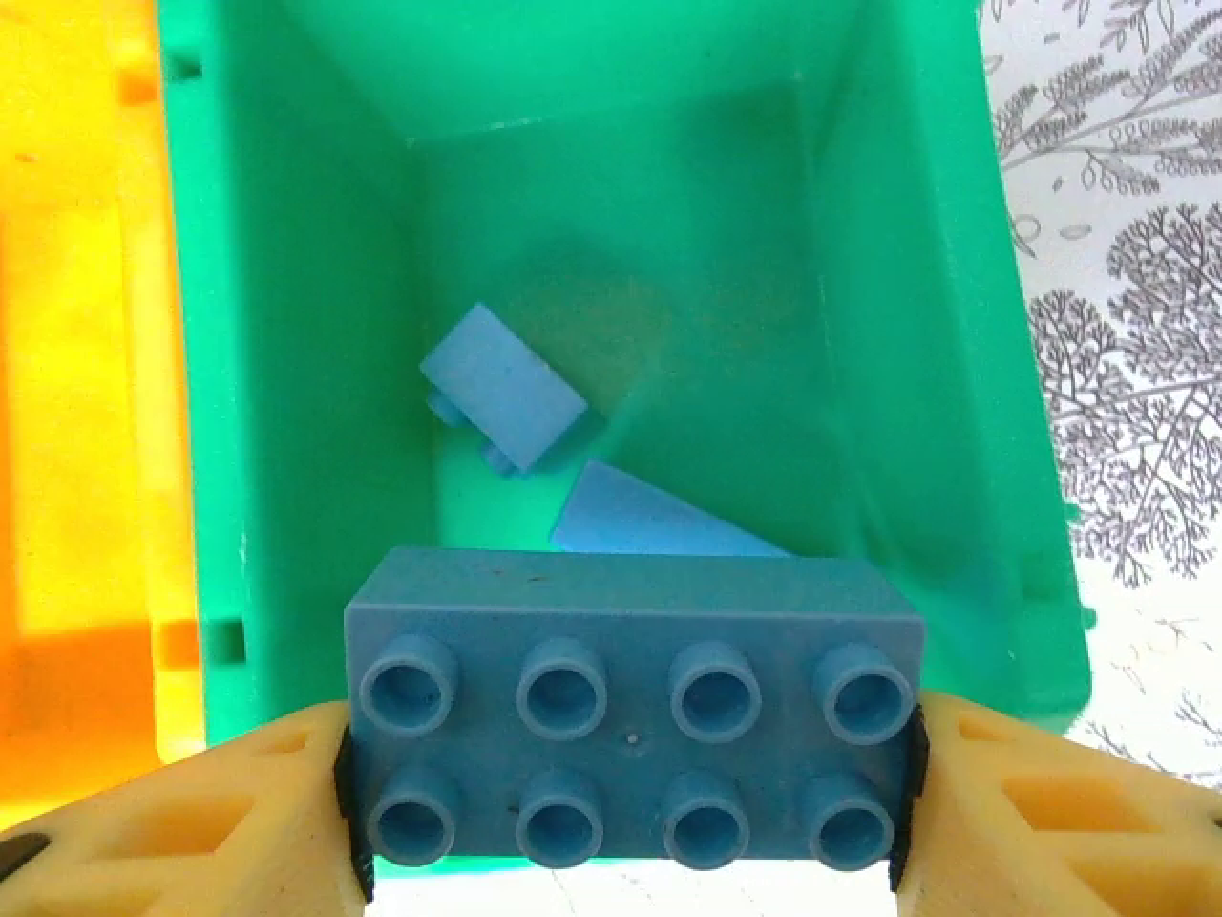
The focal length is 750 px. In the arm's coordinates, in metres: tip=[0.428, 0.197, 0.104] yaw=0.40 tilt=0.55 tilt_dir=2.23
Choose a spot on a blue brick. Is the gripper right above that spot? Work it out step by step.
Blue brick: pixel (617, 514)
Going straight down, the gripper lands at: (626, 742)
Error right in the picture: about -0.009 m
Error up in the picture: about 0.029 m
Picture right, in the arm's axes = (cos(yaw), sin(yaw)) = (cos(0.40), sin(0.40)) = (0.921, 0.389)
Picture up, in the arm's axes = (-sin(yaw), cos(yaw)) = (-0.389, 0.921)
Move = error right * picture right + error up * picture up = -0.009 * (0.921, 0.389) + 0.029 * (-0.389, 0.921) = (-0.020, 0.023) m
Target = tip + move = (0.428, 0.197) + (-0.020, 0.023) = (0.408, 0.220) m
Length of the move = sqrt((-0.020)^2 + 0.023^2) = 0.030 m
Lined up (within 0.02 m)? 0.030 >= 0.02, so no
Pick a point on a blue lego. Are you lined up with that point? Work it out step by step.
Blue lego: pixel (562, 711)
Going straight down, the gripper lands at: (626, 742)
Error right in the picture: about -0.005 m
Error up in the picture: about 0.007 m
Picture right, in the arm's axes = (cos(yaw), sin(yaw)) = (cos(0.40), sin(0.40)) = (0.921, 0.389)
Picture up, in the arm's axes = (-sin(yaw), cos(yaw)) = (-0.389, 0.921)
Move = error right * picture right + error up * picture up = -0.005 * (0.921, 0.389) + 0.007 * (-0.389, 0.921) = (-0.007, 0.005) m
Target = tip + move = (0.428, 0.197) + (-0.007, 0.005) = (0.421, 0.202) m
Length of the move = sqrt((-0.007)^2 + 0.005^2) = 0.009 m
Lined up (within 0.02 m)? 0.009 < 0.02, so yes
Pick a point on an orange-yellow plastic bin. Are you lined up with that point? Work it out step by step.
Orange-yellow plastic bin: pixel (100, 648)
Going straight down, the gripper lands at: (626, 742)
Error right in the picture: about -0.152 m
Error up in the picture: about -0.003 m
Picture right, in the arm's axes = (cos(yaw), sin(yaw)) = (cos(0.40), sin(0.40)) = (0.921, 0.389)
Picture up, in the arm's axes = (-sin(yaw), cos(yaw)) = (-0.389, 0.921)
Move = error right * picture right + error up * picture up = -0.152 * (0.921, 0.389) + (-0.003) * (-0.389, 0.921) = (-0.139, -0.062) m
Target = tip + move = (0.428, 0.197) + (-0.139, -0.062) = (0.289, 0.135) m
Length of the move = sqrt((-0.139)^2 + (-0.062)^2) = 0.152 m
Lined up (within 0.02 m)? 0.152 >= 0.02, so no
